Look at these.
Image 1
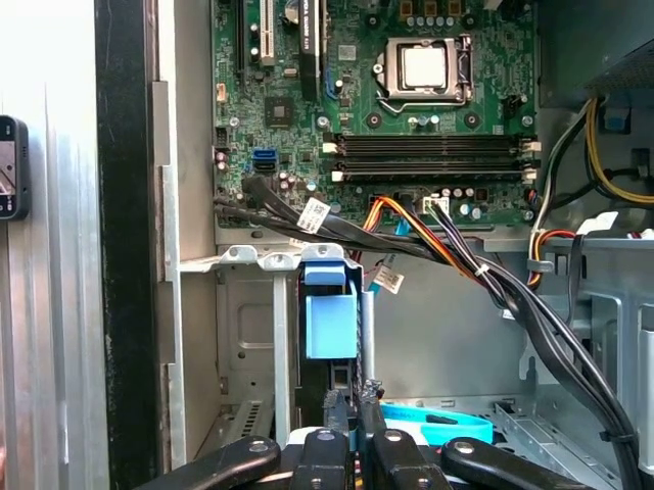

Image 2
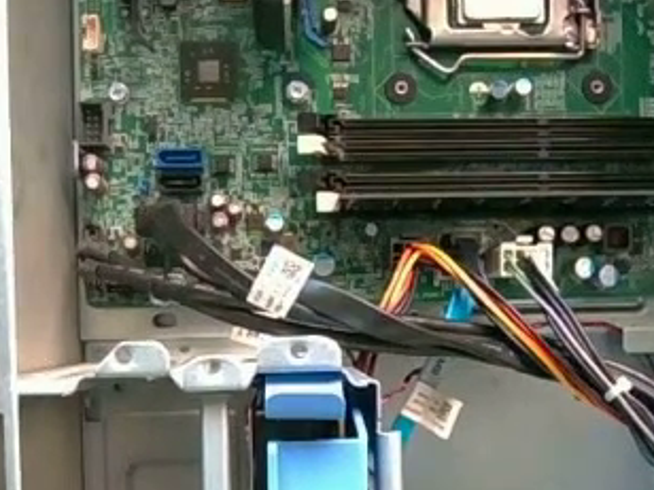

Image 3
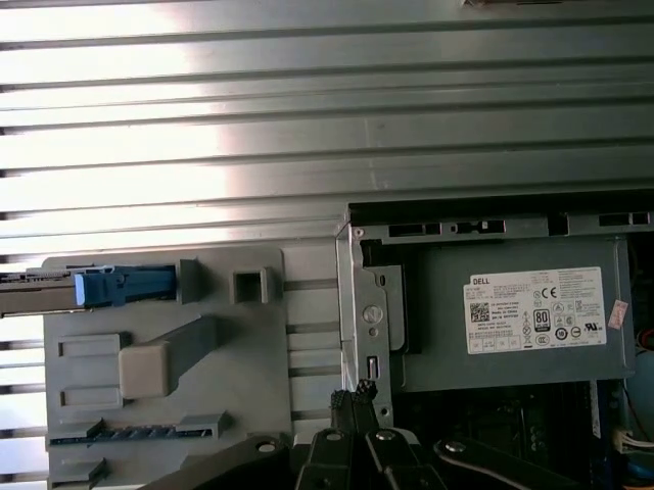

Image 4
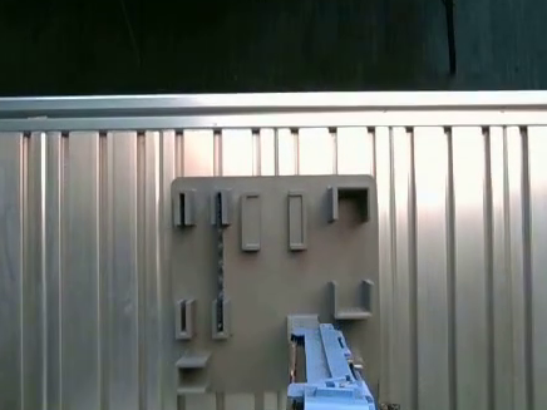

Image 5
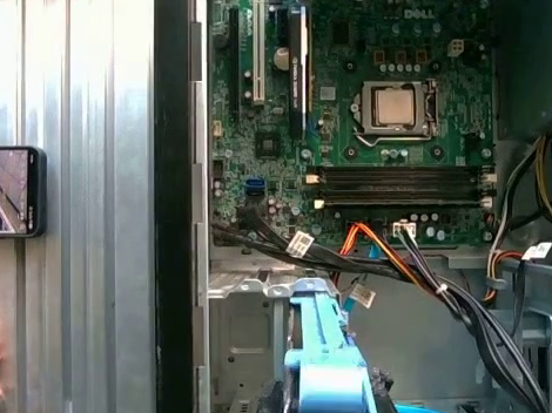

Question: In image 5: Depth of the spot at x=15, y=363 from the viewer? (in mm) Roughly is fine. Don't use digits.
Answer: four hundred seventeen millimetres

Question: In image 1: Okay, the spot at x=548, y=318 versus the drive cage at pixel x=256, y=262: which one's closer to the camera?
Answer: the drive cage at pixel x=256, y=262

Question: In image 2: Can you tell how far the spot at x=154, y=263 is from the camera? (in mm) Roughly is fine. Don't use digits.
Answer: two hundred eighty-nine millimetres

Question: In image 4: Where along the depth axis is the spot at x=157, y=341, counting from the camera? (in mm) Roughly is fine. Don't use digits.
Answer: five hundred six millimetres

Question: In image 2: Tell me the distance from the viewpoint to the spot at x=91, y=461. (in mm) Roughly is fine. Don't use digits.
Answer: three hundred sixteen millimetres

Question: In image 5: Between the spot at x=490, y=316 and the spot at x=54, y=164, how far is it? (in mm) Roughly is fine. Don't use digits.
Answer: three hundred eighty-two millimetres

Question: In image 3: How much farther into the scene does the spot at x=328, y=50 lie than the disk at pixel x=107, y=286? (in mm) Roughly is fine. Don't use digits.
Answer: one hundred fifty-four millimetres

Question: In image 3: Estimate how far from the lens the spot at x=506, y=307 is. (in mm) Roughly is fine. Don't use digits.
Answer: two hundred seventeen millimetres

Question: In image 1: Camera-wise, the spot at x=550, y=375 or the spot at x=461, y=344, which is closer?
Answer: the spot at x=550, y=375

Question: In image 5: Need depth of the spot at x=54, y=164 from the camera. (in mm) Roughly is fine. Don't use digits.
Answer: four hundred twenty millimetres

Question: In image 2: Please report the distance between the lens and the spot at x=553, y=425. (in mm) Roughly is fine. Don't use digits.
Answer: three hundred thirty-four millimetres

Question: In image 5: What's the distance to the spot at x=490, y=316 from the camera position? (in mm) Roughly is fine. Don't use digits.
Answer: three hundred twenty-five millimetres

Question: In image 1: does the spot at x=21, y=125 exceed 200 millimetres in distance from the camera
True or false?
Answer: true

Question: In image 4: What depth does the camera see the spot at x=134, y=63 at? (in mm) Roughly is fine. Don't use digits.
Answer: one thousand three hundred seventy-three millimetres

